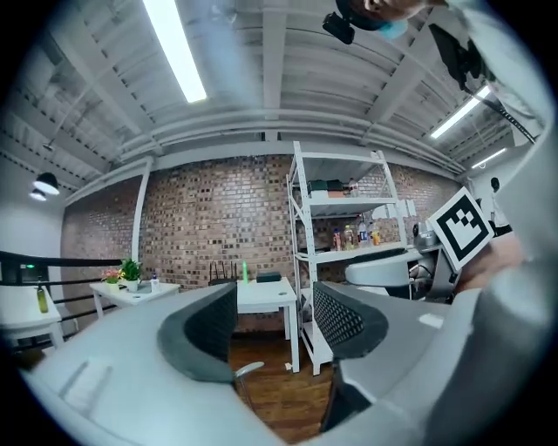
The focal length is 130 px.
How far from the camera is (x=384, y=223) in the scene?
5.405ft

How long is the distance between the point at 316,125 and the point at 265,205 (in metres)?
1.237

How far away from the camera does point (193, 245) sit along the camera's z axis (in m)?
1.424

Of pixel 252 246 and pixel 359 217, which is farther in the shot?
pixel 359 217

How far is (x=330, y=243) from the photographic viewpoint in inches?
60.13

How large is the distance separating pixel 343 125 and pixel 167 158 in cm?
286.3

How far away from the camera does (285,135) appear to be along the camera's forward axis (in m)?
1.858

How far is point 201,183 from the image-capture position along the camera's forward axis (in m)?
1.585

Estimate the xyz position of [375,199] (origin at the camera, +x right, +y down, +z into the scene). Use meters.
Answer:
(0.844, -0.179, 0.990)

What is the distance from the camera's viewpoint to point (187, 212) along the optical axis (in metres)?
1.493

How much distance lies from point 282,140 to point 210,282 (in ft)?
6.757

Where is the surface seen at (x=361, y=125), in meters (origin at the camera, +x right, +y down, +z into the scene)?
(1.324, -1.504, 1.632)

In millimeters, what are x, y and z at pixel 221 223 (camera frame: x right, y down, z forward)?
(-681, 47, 1504)

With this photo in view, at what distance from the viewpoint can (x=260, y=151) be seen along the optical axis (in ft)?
5.683

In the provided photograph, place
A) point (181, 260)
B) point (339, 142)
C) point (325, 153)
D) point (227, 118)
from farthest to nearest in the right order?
1. point (339, 142)
2. point (227, 118)
3. point (181, 260)
4. point (325, 153)

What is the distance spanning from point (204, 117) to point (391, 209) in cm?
289.0

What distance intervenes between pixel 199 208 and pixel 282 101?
1821mm

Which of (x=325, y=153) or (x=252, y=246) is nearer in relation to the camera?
(x=325, y=153)

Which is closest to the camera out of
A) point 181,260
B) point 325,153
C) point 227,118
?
point 325,153

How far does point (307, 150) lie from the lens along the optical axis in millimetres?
1780

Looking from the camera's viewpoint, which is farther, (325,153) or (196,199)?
(196,199)

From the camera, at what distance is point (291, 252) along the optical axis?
1.493 metres

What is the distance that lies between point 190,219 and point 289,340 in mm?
1889
